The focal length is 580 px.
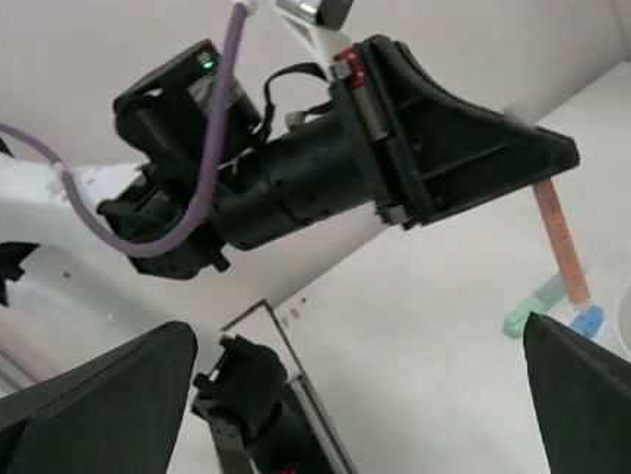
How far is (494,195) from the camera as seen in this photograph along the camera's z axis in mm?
293

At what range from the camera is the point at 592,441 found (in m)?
0.097

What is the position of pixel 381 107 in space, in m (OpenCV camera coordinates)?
(0.034, -0.065, 0.291)

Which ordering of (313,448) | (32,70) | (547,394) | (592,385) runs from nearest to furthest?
(592,385), (547,394), (313,448), (32,70)

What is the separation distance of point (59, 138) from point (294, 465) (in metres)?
0.477

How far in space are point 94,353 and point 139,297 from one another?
33.5 centimetres

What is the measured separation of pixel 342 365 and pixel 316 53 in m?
0.459

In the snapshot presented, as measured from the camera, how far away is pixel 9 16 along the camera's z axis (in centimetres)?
67.9

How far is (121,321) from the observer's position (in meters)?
0.514

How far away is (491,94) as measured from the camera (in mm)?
890

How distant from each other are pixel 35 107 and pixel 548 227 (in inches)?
24.84

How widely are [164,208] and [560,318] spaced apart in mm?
400

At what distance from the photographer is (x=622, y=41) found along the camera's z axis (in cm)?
93.1

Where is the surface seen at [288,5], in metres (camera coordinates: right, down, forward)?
(-0.013, -0.113, 0.289)

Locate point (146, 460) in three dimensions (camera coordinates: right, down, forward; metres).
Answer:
(-0.035, 0.046, 0.122)

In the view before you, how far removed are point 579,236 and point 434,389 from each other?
0.813ft

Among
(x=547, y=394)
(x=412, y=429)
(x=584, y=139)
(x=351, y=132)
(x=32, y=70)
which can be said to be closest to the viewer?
(x=547, y=394)

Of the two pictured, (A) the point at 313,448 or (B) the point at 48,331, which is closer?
(A) the point at 313,448

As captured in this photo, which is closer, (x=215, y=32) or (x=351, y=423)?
(x=351, y=423)

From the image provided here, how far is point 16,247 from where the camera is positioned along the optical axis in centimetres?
49.9

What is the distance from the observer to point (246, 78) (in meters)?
0.774

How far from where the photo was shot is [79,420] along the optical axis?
9.7 centimetres

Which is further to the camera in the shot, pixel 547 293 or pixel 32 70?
pixel 32 70
